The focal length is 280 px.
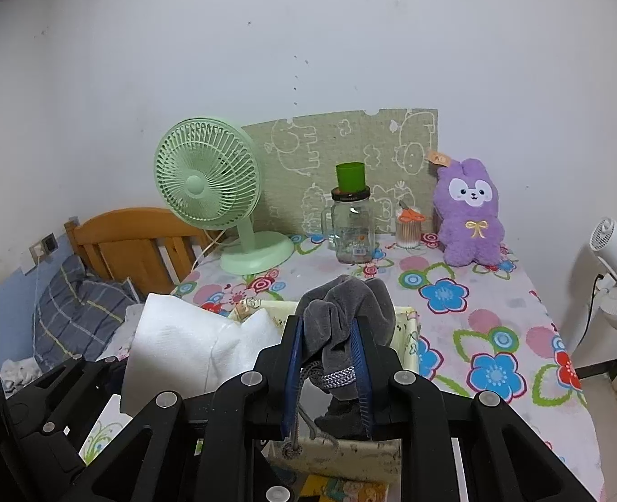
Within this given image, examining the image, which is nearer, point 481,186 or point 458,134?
point 481,186

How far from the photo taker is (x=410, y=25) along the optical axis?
1.335 feet

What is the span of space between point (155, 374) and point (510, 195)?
27.60 inches

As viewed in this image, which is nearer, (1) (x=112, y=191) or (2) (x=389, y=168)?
(2) (x=389, y=168)

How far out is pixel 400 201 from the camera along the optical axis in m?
0.604

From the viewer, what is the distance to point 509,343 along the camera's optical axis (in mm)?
292

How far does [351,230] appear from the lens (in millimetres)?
513

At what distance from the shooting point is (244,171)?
44.2 cm

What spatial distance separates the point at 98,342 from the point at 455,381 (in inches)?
39.47

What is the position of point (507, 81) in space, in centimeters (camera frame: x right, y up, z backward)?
(41.6, 36.7, -39.9)

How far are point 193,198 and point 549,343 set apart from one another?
0.614 metres

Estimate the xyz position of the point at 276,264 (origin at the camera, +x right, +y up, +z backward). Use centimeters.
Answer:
(-6.7, -2.9, -58.7)

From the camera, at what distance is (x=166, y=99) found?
2.033 feet

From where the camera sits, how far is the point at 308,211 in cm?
67.9

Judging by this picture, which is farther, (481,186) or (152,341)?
(481,186)

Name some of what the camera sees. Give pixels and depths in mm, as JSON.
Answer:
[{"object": "bunched grey cloth", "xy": [347, 316], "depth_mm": 119}, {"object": "cream box", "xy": [408, 334], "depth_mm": 239}]

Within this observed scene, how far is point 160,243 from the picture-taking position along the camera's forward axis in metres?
0.854

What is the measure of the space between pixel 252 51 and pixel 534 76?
2.118ft
